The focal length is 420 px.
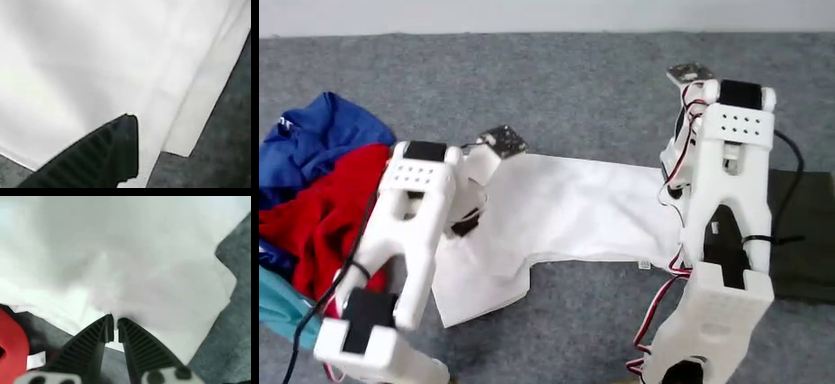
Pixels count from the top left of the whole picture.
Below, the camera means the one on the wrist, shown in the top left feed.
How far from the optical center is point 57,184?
0.334 ft

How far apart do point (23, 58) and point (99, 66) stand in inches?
1.39

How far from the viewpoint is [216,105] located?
201 mm

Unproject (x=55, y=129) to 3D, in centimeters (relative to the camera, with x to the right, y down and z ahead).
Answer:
(-3.5, 1.8, 21.9)

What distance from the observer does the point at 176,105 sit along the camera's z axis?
203 millimetres

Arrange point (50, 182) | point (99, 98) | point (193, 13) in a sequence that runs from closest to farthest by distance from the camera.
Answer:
point (50, 182)
point (193, 13)
point (99, 98)

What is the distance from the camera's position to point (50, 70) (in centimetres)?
20.1

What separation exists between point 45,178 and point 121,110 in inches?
4.22

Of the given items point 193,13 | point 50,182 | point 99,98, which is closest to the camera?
point 50,182

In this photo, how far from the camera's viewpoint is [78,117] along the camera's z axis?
0.213 metres

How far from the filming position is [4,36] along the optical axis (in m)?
0.195

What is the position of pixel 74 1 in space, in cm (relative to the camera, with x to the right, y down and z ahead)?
(-2.2, -4.0, 18.2)

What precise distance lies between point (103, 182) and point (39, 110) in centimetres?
11.5

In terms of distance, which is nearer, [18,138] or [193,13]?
[193,13]

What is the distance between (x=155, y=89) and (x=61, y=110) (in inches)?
1.90

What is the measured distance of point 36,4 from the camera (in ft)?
0.606

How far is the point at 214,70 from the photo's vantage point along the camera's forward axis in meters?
0.191

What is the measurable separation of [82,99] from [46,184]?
108mm

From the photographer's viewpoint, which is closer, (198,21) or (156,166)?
(198,21)

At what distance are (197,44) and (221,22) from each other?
15mm

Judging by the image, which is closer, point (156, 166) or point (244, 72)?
point (244, 72)

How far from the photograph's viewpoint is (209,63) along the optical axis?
0.190 meters

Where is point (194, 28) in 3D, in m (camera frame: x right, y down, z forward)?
(0.030, -0.029, 0.181)
